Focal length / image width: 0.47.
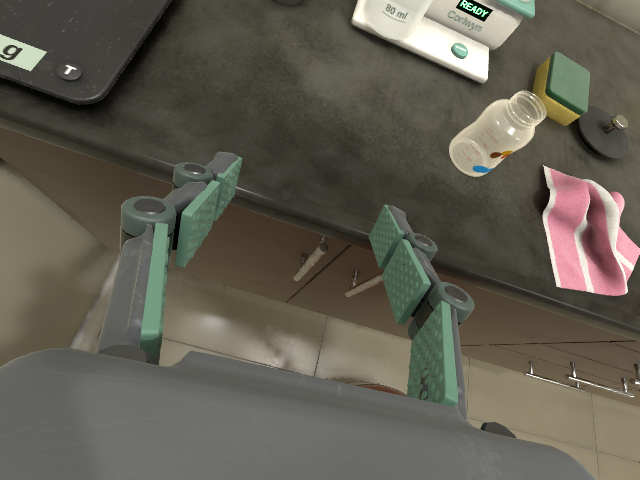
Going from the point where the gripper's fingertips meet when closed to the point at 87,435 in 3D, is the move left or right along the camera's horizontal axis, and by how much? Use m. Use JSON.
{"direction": "left", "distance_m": 0.019}

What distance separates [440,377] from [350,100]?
0.346 m

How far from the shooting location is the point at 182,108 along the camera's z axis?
306 mm

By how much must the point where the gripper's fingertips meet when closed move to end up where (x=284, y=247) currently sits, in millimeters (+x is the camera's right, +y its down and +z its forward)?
(-53, 27, 349)

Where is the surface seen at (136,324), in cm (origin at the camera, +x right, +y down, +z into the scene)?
(-3.9, 1.8, 6.7)

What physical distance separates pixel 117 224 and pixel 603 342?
0.951 metres

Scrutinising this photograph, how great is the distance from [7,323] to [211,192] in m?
0.731

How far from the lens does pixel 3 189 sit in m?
0.485

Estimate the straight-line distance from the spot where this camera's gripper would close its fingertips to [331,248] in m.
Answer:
0.306

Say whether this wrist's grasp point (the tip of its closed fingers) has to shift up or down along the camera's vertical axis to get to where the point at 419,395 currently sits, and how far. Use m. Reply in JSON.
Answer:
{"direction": "down", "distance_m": 0.061}

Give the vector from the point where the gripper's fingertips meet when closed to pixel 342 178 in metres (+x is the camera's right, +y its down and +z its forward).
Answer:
(0.029, -0.050, 0.158)

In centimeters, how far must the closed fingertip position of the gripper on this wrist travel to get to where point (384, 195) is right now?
18.4

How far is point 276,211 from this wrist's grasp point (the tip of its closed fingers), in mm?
140

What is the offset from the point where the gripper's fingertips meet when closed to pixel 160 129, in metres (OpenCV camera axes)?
(-0.143, -0.089, 0.123)

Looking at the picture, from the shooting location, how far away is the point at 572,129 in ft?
1.517

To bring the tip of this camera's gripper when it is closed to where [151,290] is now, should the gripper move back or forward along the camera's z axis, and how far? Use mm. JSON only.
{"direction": "back", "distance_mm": 94}

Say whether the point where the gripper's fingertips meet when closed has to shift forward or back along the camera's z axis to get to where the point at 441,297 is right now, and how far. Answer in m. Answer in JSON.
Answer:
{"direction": "back", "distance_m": 0.052}

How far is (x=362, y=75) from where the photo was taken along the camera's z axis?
0.385m

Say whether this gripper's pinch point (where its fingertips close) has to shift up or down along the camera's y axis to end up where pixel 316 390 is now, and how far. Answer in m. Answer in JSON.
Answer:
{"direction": "down", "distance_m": 0.040}

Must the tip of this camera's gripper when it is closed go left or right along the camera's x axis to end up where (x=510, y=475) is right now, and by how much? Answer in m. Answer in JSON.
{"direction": "right", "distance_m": 0.034}
